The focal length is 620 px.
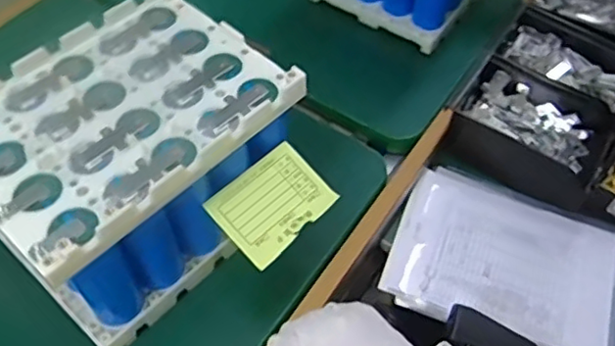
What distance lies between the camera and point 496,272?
23.94 inches

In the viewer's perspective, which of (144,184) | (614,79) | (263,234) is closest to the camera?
(144,184)

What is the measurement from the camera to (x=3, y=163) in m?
0.47

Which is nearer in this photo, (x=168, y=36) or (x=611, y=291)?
(x=168, y=36)

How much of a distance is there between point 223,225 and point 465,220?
27.4 cm

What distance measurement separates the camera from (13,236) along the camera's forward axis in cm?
43.4

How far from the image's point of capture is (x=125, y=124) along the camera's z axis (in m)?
0.48

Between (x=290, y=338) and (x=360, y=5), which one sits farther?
(x=360, y=5)

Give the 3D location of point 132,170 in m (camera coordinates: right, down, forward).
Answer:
(-0.126, -0.002, 0.462)

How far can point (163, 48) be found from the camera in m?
0.53

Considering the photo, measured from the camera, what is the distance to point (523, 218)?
0.65 m

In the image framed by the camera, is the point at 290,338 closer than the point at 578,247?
Yes

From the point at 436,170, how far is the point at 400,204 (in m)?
0.06

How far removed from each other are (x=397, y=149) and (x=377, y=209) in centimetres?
7.1

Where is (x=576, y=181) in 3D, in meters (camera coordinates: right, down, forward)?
(0.271, 0.009, 0.608)

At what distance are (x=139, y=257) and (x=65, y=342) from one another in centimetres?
11.3

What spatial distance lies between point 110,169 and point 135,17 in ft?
0.53

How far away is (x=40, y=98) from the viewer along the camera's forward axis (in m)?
0.51

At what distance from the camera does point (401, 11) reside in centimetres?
73.2

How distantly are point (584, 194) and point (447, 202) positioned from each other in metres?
0.14

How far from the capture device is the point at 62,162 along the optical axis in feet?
1.54

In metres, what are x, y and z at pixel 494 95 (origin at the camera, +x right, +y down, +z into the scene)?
(0.217, -0.090, 0.706)

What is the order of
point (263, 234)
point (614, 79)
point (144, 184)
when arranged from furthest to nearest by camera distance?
point (614, 79) > point (263, 234) > point (144, 184)
